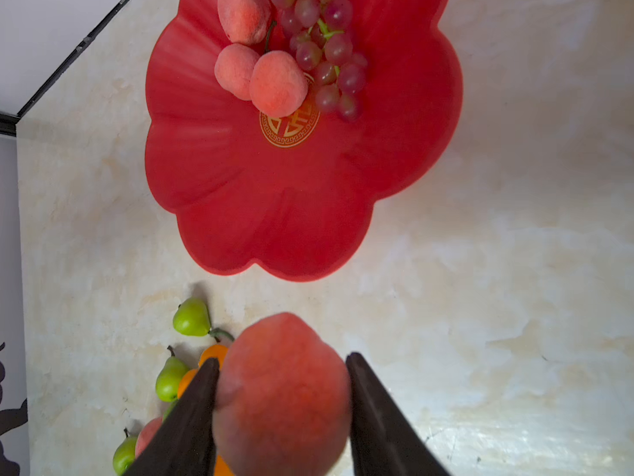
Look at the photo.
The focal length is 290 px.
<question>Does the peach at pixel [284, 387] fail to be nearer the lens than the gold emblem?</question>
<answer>no</answer>
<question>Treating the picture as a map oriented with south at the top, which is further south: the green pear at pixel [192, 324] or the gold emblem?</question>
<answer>the gold emblem</answer>
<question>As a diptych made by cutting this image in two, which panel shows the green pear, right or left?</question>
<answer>left</answer>
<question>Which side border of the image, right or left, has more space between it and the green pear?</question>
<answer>right</answer>
